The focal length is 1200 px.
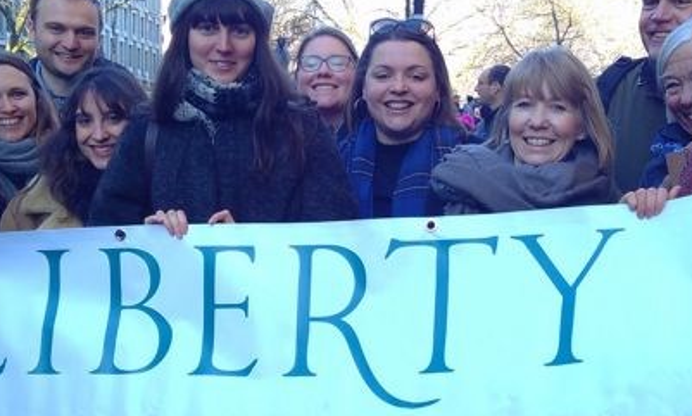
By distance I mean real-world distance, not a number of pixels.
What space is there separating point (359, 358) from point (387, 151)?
1146 mm

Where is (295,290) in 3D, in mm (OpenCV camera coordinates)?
(-123, 203, 2942)

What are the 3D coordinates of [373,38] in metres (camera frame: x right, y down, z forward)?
(0.09, -0.56, 3.97)

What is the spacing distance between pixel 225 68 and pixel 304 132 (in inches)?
11.5

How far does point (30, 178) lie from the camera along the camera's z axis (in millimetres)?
4117

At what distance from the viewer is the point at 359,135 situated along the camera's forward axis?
3.92 metres

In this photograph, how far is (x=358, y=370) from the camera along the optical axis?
2829 millimetres

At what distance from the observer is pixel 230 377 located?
287cm

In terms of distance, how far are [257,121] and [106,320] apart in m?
0.71

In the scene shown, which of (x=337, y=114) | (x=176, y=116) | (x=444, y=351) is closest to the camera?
(x=444, y=351)

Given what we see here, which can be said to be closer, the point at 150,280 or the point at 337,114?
the point at 150,280

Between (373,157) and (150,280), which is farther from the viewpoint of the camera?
(373,157)

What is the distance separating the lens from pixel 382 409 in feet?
9.11

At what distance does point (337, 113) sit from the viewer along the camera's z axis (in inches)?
189

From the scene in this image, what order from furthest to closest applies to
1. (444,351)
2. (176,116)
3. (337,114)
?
(337,114) → (176,116) → (444,351)

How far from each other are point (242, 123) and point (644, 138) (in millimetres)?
1355

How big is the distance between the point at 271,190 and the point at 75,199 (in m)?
0.72

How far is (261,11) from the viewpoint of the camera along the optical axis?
3429 mm

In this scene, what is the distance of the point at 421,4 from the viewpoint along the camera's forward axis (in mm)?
16030

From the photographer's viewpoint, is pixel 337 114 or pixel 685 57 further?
pixel 337 114

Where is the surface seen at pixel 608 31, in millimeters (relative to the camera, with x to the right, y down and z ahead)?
(7844, -5263, 36180)

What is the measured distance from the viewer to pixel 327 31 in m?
4.92

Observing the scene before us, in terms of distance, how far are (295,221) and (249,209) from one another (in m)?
0.13
